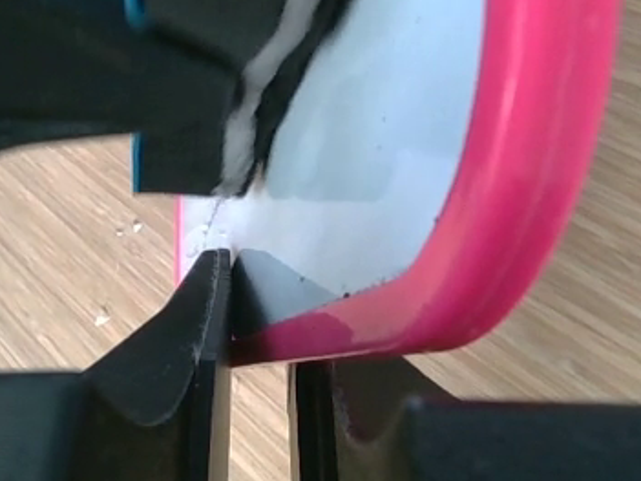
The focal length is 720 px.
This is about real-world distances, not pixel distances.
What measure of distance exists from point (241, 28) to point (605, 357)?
0.659 feet

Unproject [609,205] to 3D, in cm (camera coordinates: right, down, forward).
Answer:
(9.7, -1.2, 24.6)

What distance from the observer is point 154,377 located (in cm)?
8.3

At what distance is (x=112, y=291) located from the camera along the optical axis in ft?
1.141

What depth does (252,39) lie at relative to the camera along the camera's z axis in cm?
8.0

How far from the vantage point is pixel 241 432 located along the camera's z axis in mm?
301

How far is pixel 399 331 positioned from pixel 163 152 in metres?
0.048

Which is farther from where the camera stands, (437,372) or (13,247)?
(13,247)

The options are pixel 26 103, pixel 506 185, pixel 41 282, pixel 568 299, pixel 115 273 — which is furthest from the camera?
pixel 41 282

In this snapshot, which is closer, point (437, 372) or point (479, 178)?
point (479, 178)

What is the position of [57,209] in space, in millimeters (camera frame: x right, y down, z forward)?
(-141, -17, 375)

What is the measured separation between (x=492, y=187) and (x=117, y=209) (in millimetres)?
317

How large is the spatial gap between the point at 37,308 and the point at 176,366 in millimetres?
314

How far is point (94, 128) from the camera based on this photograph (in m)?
0.093

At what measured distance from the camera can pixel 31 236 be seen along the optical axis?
38.2cm

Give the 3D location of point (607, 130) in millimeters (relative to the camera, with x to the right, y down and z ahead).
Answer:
(98, -38, 249)

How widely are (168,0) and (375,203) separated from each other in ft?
0.098

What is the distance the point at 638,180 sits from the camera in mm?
242

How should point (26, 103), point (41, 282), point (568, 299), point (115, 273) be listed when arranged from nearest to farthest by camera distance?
point (26, 103) < point (568, 299) < point (115, 273) < point (41, 282)

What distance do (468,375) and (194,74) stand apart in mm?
199

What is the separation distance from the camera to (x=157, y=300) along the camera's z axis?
333 millimetres

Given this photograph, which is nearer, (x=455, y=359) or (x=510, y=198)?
(x=510, y=198)

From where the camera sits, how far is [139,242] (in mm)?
344
